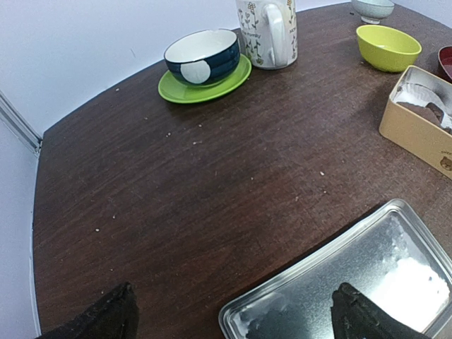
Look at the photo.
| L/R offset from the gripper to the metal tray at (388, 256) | Right by 13 centimetres |
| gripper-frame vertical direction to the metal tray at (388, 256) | Down |
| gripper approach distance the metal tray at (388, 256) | 6 centimetres |
